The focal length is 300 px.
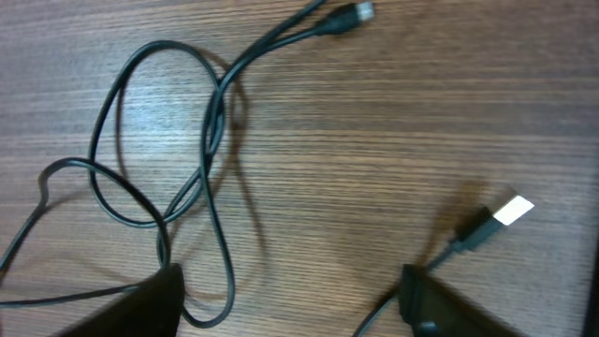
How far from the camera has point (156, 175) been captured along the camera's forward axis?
0.169 metres

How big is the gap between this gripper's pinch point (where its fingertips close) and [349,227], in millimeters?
62

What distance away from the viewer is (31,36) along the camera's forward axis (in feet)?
0.585

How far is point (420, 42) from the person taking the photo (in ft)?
0.449

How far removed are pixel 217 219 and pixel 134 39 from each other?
0.356 ft

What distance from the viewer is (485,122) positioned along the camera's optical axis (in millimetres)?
134

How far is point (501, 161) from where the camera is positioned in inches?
5.29

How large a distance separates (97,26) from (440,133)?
0.191m

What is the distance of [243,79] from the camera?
0.155 m

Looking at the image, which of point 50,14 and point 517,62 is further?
point 50,14

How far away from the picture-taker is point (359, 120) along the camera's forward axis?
145mm

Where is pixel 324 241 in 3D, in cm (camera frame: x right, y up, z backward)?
(1.4, -3.7, -15.4)

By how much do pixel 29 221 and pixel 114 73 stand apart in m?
0.112

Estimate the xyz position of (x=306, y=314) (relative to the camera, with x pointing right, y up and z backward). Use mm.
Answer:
(5, -77, -159)

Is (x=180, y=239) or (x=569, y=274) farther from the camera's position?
(x=180, y=239)

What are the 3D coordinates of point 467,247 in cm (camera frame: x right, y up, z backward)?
(7.8, -3.6, -13.7)

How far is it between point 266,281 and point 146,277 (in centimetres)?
7.3

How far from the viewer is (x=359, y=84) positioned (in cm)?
14.4

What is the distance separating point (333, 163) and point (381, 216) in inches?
1.36

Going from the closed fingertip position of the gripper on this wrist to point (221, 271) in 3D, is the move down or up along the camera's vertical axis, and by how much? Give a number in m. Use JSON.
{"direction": "down", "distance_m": 0.022}

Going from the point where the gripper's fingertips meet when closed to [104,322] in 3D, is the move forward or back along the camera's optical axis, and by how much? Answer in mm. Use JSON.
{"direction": "back", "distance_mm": 36}

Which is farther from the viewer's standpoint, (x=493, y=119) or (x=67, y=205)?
(x=67, y=205)

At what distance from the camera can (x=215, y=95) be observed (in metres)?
0.154

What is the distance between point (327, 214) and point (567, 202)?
0.105 m

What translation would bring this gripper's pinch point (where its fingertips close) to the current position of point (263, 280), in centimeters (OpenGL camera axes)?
(-1.7, -2.5, -6.7)
